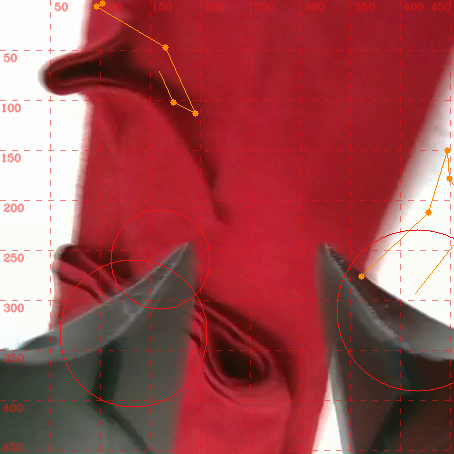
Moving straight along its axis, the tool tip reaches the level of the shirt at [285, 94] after 10 cm.
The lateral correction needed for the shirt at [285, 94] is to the right.
